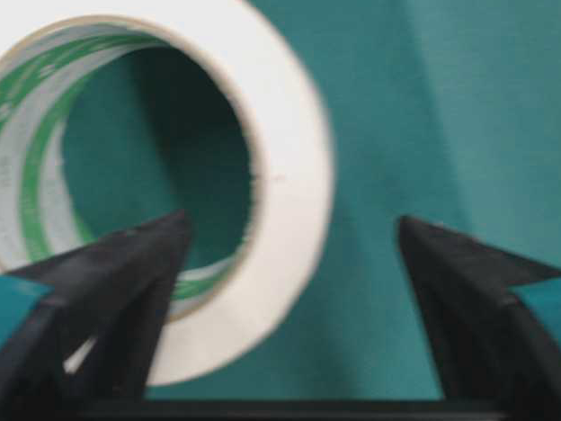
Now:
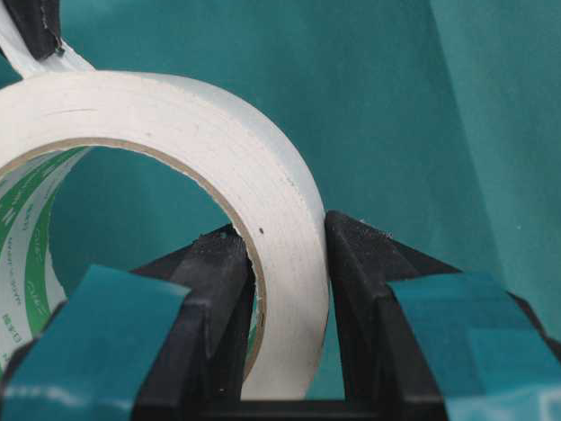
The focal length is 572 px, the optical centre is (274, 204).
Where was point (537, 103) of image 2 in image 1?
out of view
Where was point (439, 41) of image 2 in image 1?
out of view
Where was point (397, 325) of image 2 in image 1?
on the gripper
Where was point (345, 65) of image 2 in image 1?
hidden
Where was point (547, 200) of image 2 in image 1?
out of view
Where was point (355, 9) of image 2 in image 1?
out of view
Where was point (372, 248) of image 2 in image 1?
on the gripper
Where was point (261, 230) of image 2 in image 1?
moved
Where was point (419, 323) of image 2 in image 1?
on the gripper
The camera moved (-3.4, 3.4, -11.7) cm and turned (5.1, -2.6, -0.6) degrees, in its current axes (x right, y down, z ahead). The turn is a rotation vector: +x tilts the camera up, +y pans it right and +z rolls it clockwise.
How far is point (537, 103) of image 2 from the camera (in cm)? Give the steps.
Same point in image 1: out of view, so can't triangulate
Depth by eye ≈ 26.7 cm
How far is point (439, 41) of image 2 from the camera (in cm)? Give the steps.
Same point in image 1: out of view, so can't triangulate
Depth by eye ≈ 27.0 cm
